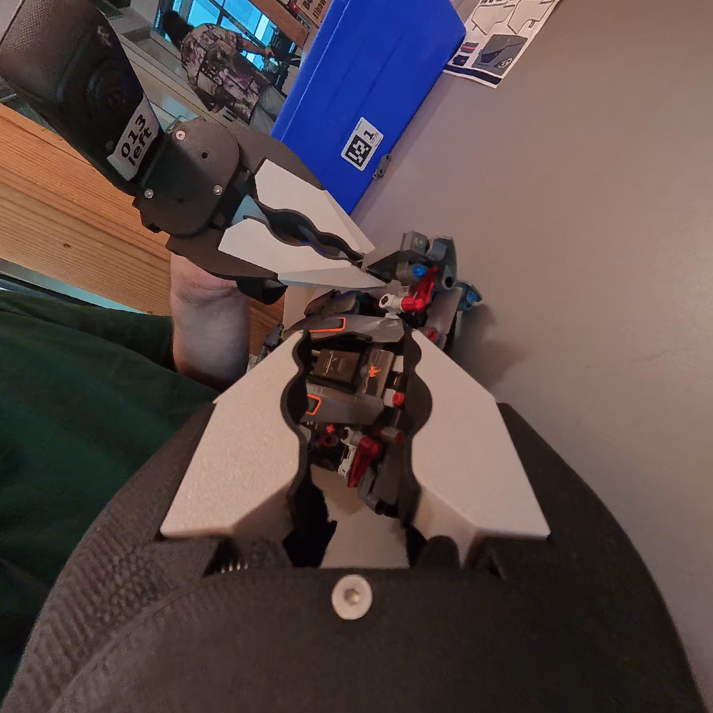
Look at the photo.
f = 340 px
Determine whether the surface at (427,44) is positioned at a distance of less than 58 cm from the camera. Yes
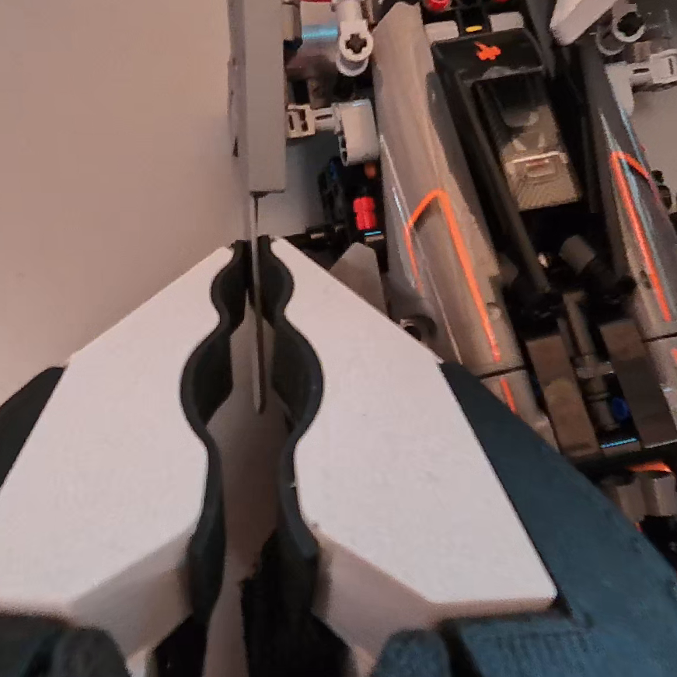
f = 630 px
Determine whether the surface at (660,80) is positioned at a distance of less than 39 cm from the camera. Yes
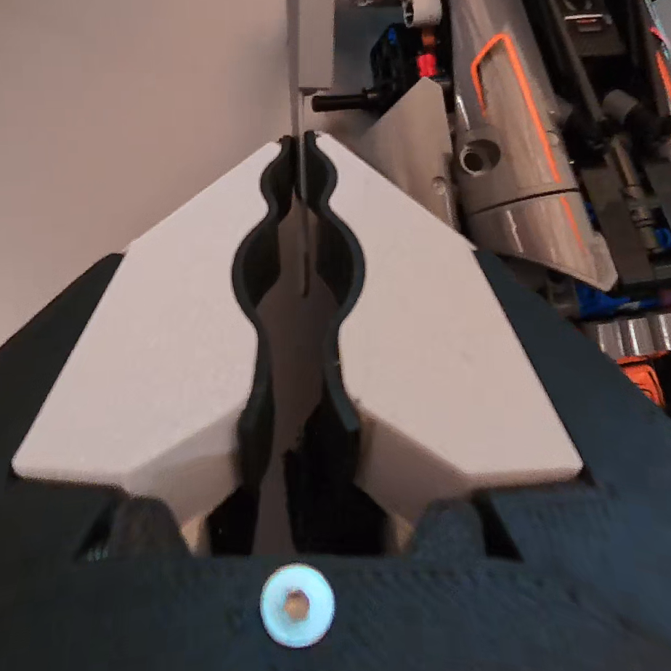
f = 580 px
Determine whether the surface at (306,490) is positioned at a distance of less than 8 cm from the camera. No
